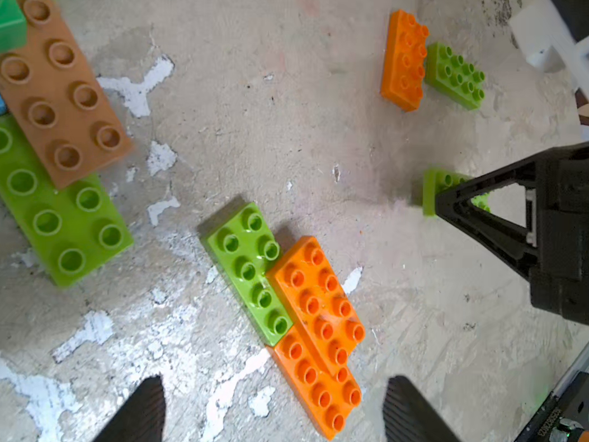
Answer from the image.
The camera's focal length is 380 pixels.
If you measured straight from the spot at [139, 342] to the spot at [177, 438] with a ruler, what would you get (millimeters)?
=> 45 mm
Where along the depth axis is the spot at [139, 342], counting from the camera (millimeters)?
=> 168 mm
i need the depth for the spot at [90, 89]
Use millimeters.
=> 137 mm
